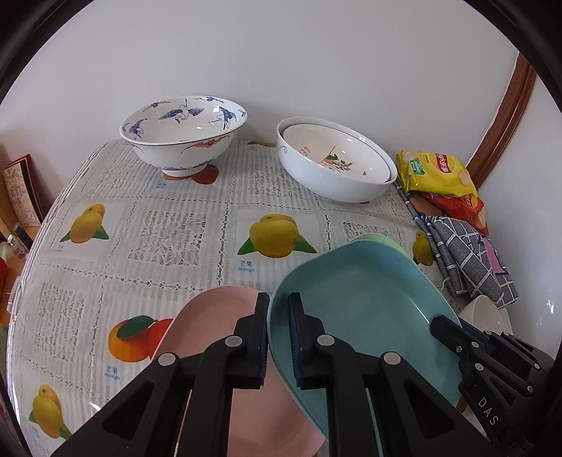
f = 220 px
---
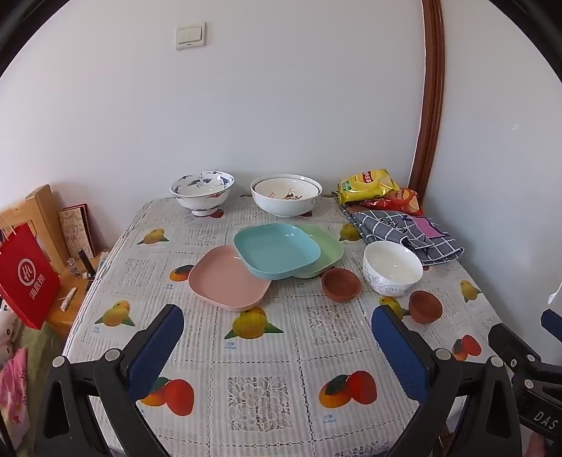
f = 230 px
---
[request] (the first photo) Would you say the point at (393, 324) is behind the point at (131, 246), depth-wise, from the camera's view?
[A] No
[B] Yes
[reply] A
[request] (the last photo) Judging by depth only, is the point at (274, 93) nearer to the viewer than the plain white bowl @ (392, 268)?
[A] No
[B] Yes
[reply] A
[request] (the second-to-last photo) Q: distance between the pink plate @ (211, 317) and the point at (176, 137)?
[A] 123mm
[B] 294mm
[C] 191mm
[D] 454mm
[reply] B
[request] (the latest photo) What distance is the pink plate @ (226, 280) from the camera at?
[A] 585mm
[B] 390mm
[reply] B
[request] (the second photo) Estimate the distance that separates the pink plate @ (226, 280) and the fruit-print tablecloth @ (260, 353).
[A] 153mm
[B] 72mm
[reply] A
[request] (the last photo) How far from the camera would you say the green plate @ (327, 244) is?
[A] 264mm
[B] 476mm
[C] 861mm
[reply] B
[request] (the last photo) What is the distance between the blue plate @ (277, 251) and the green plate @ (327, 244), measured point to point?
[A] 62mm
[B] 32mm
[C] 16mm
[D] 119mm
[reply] D
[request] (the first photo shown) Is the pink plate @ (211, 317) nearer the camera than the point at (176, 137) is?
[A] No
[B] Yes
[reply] B
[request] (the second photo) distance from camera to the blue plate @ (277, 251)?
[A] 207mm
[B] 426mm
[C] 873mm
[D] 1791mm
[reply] B
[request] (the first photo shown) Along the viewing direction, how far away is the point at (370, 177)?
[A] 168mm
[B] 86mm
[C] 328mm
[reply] C
